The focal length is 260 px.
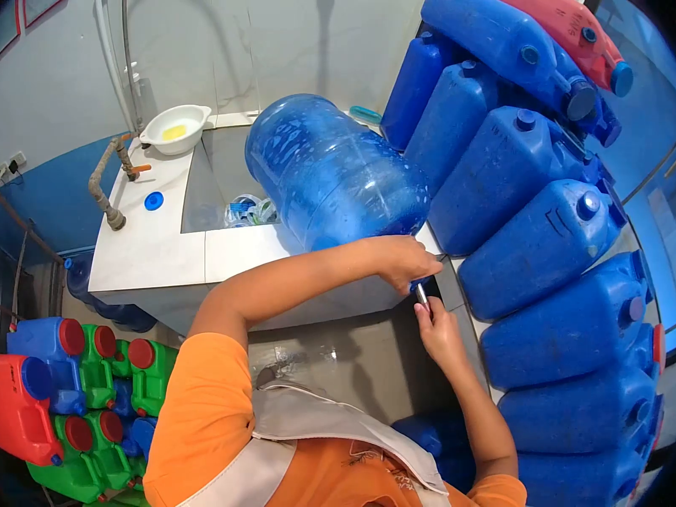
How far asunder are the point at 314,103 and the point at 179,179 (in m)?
0.418

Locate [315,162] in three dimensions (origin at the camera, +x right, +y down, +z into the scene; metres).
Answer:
(-0.035, -0.142, 0.388)

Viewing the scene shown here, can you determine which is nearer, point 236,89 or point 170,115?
point 170,115

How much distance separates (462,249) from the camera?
0.584m

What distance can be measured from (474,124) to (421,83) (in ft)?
0.762

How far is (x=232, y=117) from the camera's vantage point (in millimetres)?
743

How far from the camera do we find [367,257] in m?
0.342

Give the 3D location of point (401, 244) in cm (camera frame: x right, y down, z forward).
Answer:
(9.1, -1.3, 36.8)

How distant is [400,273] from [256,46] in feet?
2.523

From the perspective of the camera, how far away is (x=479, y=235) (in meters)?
0.522

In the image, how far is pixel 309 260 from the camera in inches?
12.69

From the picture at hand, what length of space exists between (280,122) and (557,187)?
1.732 feet

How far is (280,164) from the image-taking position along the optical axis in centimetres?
43.3

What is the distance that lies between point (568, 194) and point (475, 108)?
263 millimetres

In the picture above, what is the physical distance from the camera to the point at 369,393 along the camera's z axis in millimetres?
1233

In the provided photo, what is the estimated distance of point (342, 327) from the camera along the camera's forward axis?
4.727 ft

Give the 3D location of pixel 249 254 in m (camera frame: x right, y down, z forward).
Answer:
(-0.193, 0.003, 0.547)

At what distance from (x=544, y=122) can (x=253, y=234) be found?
66.3cm

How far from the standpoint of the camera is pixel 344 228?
0.384 m
